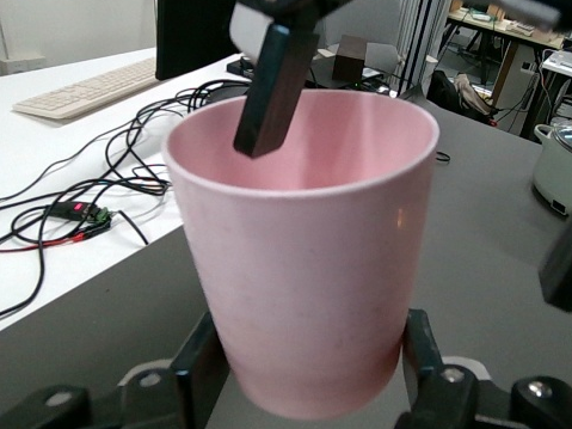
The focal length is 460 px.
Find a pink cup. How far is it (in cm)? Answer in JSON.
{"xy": [302, 233], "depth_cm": 9.3}
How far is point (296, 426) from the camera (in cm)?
48.0
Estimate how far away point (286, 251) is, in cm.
9.5
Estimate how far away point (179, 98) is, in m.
1.081
